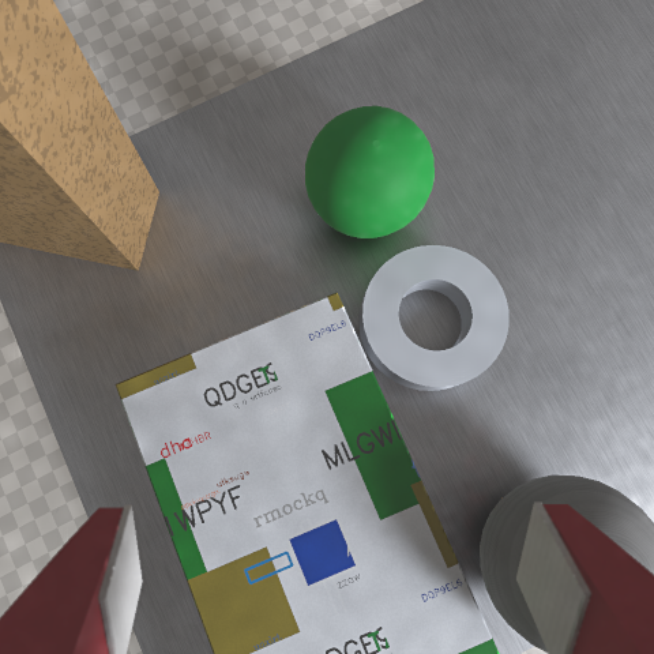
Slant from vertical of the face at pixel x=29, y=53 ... 0°
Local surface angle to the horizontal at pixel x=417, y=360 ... 0°
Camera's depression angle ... 79°
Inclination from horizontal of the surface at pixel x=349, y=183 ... 38°
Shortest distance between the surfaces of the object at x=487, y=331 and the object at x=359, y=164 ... 0.01 m
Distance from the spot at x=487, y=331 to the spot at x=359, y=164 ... 0.09 m
